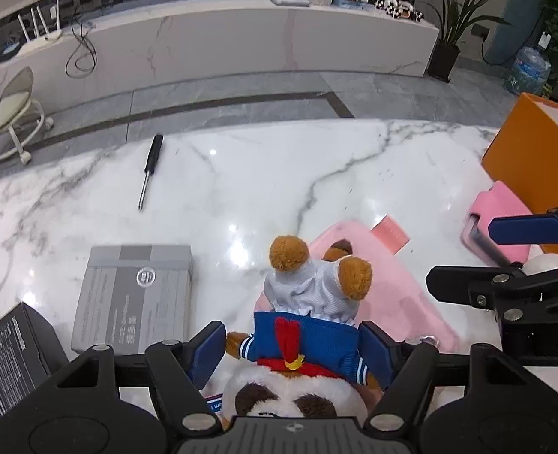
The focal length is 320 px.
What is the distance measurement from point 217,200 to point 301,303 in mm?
162

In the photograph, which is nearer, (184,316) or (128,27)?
(184,316)

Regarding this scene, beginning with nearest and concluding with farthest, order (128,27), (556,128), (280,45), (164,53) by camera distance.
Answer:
(556,128), (128,27), (164,53), (280,45)

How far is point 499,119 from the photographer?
1.380 metres

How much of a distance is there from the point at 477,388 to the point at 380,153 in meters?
0.309

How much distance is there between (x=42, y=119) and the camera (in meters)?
0.924

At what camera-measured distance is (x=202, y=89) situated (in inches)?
45.91

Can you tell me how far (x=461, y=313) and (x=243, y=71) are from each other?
1303 mm

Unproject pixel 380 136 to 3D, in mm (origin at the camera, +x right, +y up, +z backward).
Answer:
(119, 110, -359)

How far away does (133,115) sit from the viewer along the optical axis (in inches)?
41.04

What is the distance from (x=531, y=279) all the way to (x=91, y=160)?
376mm

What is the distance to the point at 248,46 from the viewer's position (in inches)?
45.87

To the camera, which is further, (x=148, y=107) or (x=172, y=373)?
(x=148, y=107)

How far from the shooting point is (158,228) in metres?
0.253

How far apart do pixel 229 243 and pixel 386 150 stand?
0.210m

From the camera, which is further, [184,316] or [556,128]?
[556,128]

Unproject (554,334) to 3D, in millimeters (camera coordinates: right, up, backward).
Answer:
(84, -31, -67)

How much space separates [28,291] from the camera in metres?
0.205

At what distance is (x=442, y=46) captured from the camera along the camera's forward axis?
54.61 inches

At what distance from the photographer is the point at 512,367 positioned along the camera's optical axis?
2.51 inches

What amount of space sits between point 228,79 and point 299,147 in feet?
3.509

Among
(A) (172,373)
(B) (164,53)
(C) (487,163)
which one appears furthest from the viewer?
(B) (164,53)

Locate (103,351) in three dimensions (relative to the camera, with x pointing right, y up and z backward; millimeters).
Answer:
(-55, -37, -83)
